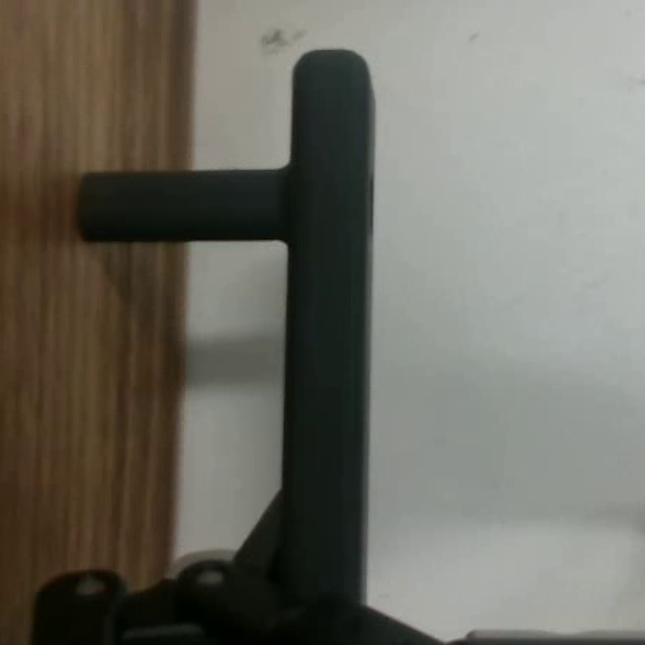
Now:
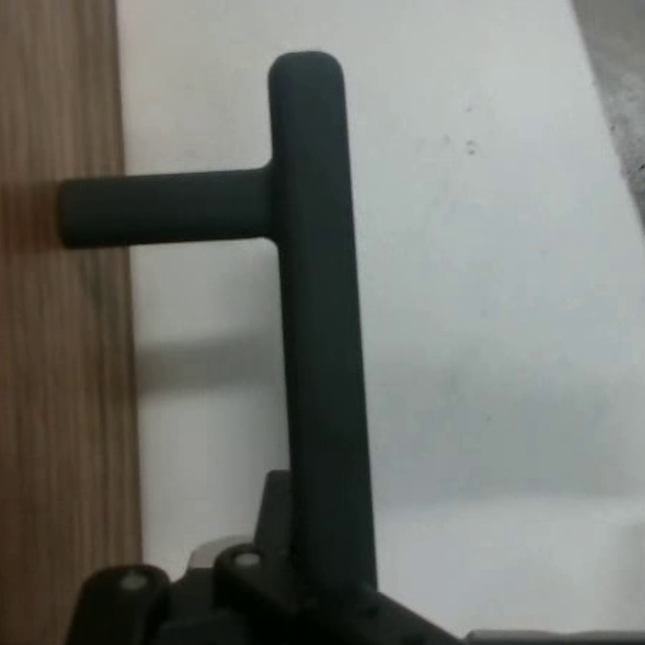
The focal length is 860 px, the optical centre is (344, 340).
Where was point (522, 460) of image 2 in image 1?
out of view
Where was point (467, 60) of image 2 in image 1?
out of view
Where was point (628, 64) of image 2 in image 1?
out of view
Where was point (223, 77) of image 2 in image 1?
out of view
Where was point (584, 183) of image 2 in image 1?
out of view
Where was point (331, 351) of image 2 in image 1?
moved
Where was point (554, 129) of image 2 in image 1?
out of view
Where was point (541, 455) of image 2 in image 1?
out of view
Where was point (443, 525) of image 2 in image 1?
out of view
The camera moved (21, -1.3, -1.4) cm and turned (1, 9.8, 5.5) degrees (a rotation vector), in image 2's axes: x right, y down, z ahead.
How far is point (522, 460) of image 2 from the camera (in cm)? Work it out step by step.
Same point in image 1: out of view, so can't triangulate
Depth by eye ≈ 23.0 cm
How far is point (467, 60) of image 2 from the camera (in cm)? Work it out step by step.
Same point in image 1: out of view, so can't triangulate
Depth by eye ≈ 24.0 cm
